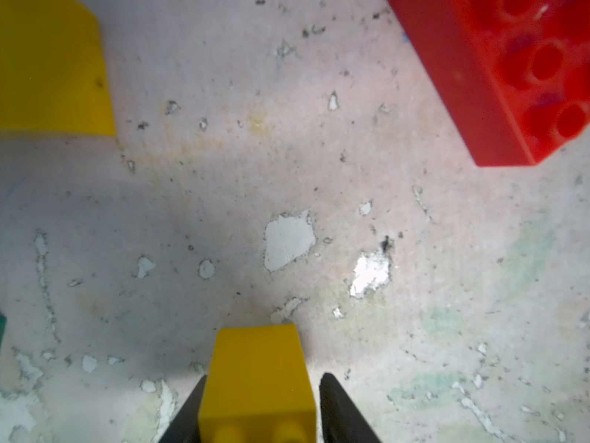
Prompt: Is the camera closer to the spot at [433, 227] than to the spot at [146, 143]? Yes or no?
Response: No

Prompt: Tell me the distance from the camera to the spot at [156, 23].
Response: Approx. 0.075 m

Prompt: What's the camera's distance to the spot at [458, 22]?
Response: Approx. 0.070 m

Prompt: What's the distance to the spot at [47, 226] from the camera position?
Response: Approx. 0.080 m

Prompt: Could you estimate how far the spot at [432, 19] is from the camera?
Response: Approx. 0.074 m

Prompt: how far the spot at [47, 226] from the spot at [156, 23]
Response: Approx. 0.074 m

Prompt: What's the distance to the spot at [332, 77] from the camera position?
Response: Approx. 0.086 m

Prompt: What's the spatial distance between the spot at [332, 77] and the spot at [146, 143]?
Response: Approx. 0.065 m

